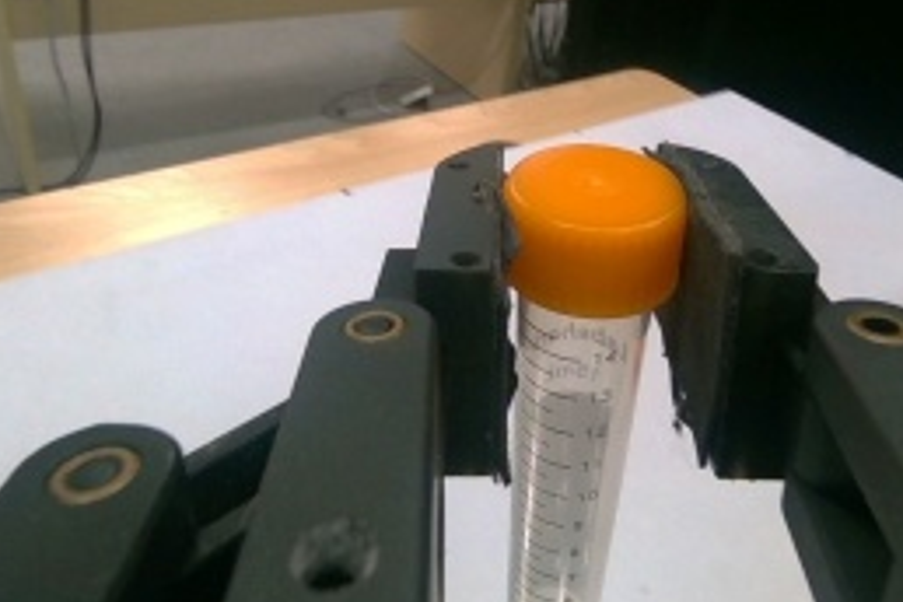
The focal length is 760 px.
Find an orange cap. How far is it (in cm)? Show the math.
Position in the image: (596, 229)
Opposite edges: (512, 231), (684, 231)
Apparent size = 684 - 512 = 172 px
Real size ≈ 1.8 cm
Distance = focal length × real size / apparent size = 760 × 1.8 / 172 = 8.0 cm
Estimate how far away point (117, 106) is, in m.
1.827
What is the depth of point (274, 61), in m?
2.203
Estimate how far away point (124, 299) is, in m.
0.367
